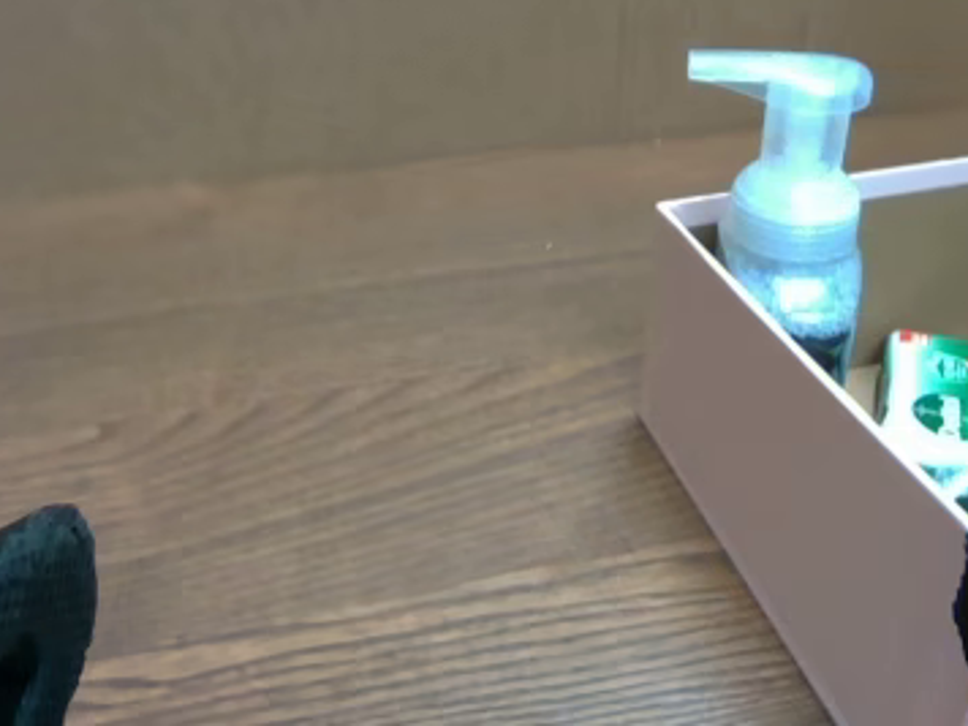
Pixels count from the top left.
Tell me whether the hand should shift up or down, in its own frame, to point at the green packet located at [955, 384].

Down

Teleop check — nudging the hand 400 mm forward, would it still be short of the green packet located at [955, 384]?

No

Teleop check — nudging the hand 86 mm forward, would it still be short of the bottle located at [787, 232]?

Yes

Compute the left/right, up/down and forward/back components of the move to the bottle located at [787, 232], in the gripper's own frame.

Right 8.0 cm; down 4.8 cm; forward 18.1 cm

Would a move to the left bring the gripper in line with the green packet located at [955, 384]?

No

